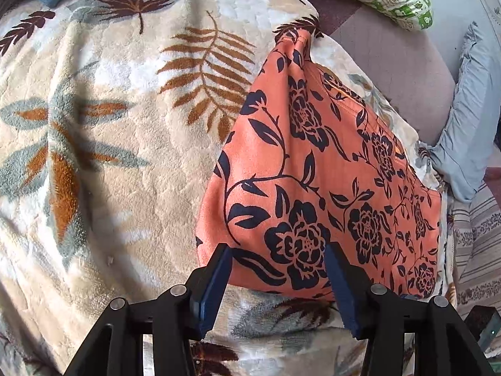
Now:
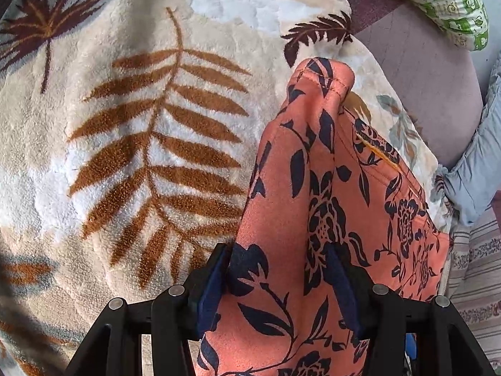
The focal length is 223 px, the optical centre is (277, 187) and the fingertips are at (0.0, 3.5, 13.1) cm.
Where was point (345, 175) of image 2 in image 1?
[319, 97]
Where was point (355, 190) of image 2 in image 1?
[327, 109]
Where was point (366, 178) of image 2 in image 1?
[337, 107]
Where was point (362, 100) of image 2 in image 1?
[334, 74]
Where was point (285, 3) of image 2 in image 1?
[273, 13]
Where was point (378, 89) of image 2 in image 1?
[348, 70]
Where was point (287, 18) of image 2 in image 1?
[276, 21]
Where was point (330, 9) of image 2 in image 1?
[303, 14]
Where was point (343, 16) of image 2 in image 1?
[312, 18]
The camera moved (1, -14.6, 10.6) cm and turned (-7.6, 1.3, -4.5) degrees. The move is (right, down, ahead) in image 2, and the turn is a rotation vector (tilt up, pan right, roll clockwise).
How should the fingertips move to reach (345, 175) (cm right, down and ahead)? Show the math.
In image 1: (319, 97)
Lens distortion: too large to triangulate
Depth ≈ 15.9 cm
Right of the camera ≈ 5.0 cm
Down from the camera ≈ -0.9 cm
From the fingertips = (right, down, depth) - fingertips = (5.0, -0.9, 15.9) - (0.0, 3.5, 13.1) = (5.0, -4.4, 2.8) cm
If I closed now, would that point be between the fingertips? no
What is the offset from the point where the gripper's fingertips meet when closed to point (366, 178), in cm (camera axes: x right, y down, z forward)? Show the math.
In image 1: (337, 107)
Lens distortion: too large to triangulate
Depth ≈ 17.8 cm
Right of the camera ≈ 7.6 cm
Down from the camera ≈ -0.8 cm
From the fingertips = (right, down, depth) - fingertips = (7.6, -0.8, 17.8) - (0.0, 3.5, 13.1) = (7.6, -4.3, 4.7) cm
If I closed now, would that point be between the fingertips? no
